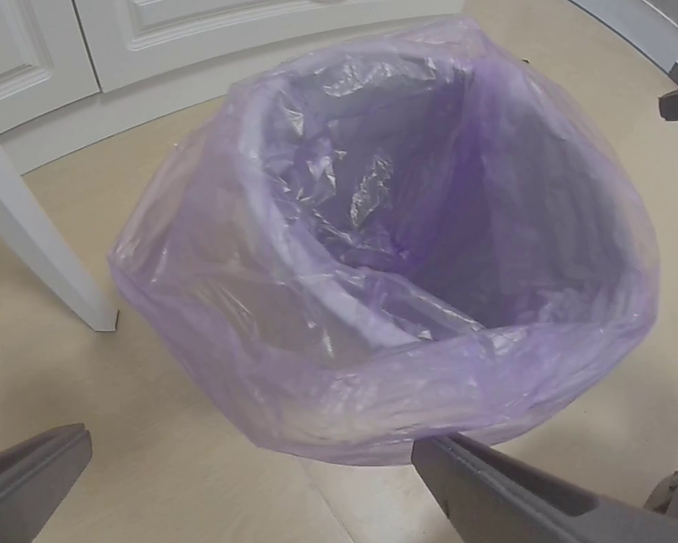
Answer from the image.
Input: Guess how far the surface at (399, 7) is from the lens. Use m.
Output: The depth is 0.606 m.
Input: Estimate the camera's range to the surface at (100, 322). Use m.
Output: Around 0.293 m.
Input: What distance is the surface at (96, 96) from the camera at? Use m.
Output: The surface at (96, 96) sits about 0.372 m away.
